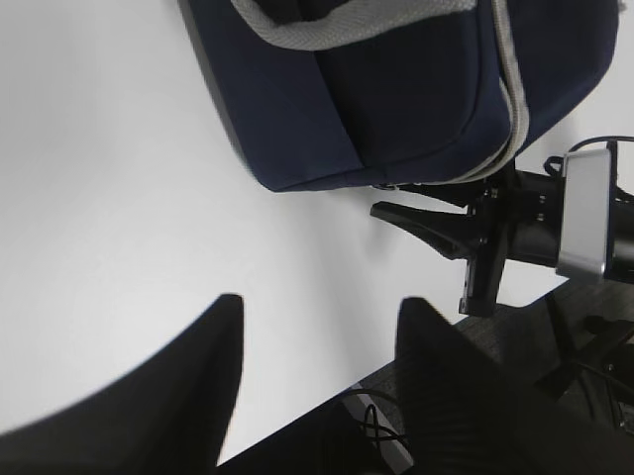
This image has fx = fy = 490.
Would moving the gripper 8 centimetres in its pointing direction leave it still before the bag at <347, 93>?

yes

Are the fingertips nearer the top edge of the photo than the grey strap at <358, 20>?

No.

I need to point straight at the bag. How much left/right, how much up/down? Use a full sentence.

To center the bag on the tool axis, the gripper moves 1.1 centimetres to the right and 4.7 centimetres up.

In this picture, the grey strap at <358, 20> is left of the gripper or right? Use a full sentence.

The lateral correction needed for the grey strap at <358, 20> is to the right.

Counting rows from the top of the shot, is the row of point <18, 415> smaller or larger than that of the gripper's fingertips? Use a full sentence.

The row number is larger for point <18, 415>.

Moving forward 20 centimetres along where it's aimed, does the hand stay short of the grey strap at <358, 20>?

no

